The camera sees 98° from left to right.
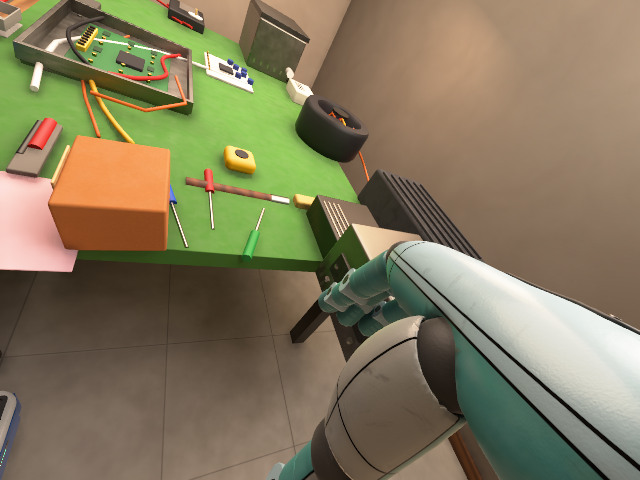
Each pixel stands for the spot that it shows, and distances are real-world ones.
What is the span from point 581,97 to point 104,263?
2.340 metres

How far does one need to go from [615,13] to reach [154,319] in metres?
2.421

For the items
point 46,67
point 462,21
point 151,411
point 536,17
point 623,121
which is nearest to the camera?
point 46,67

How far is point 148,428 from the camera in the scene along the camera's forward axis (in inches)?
40.00

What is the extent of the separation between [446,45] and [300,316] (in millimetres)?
2044

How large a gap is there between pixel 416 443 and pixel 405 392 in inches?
0.62

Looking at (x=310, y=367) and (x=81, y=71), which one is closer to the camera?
(x=81, y=71)

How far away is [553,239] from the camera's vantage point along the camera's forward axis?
4.234 feet

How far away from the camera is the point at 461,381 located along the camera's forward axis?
0.069 metres

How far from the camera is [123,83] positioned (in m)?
0.982

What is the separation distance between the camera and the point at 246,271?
170.5cm

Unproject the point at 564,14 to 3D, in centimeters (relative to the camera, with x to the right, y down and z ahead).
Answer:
(118.2, -109.0, 135.0)

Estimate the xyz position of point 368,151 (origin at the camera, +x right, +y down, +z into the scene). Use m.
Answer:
(0.428, -0.781, 2.466)

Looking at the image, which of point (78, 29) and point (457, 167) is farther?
point (457, 167)

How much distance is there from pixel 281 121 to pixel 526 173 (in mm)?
1308

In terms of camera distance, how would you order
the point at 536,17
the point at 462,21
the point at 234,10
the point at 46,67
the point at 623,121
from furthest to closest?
the point at 234,10 > the point at 462,21 > the point at 536,17 > the point at 623,121 > the point at 46,67

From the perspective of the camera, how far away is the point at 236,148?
3.405 feet

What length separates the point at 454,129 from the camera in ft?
5.838

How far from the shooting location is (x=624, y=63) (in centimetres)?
115.5

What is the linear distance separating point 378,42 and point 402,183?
78.21 inches

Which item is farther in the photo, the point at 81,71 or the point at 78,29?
the point at 78,29

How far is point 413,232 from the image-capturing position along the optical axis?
1.039 meters

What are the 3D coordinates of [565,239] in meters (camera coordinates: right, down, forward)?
(1.102, -0.002, 1.254)
